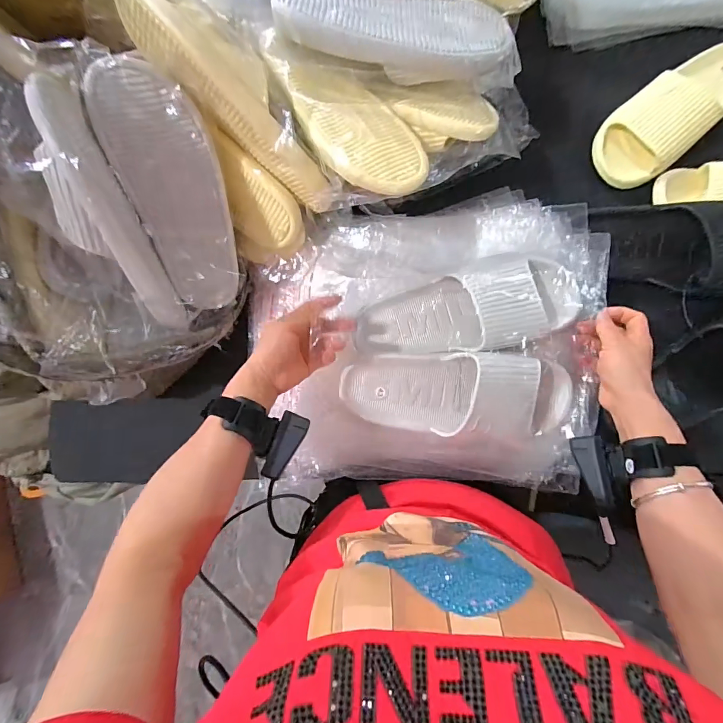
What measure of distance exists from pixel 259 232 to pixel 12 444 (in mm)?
718

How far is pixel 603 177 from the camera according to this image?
0.567 meters

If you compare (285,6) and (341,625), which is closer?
(341,625)

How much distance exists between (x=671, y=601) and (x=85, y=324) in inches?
23.20

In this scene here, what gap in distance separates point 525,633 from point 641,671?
46 millimetres

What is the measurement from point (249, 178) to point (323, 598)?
1.488 feet

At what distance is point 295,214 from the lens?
1.609 feet

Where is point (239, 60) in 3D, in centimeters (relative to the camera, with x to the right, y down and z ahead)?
(-11.6, -28.8, 37.1)

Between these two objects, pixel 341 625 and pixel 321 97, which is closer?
pixel 341 625

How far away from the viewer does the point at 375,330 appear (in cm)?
50.9

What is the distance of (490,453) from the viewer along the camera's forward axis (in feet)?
1.504

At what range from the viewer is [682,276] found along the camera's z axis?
0.480m

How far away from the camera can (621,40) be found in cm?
58.1

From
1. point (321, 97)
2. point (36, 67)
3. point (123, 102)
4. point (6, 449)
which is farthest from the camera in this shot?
point (6, 449)

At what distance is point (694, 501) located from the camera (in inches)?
12.77

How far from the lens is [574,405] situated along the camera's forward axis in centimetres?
47.0

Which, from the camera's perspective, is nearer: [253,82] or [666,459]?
[666,459]

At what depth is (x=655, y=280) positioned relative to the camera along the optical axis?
50.3 cm

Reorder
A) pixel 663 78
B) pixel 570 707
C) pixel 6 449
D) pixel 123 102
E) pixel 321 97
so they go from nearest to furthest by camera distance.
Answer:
1. pixel 570 707
2. pixel 123 102
3. pixel 321 97
4. pixel 663 78
5. pixel 6 449

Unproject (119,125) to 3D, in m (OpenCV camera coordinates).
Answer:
(-0.246, -0.239, 0.394)

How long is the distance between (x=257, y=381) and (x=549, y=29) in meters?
0.681

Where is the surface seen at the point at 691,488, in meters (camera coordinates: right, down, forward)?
(0.281, 0.108, 0.330)

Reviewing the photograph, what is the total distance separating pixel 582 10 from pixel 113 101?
649 millimetres
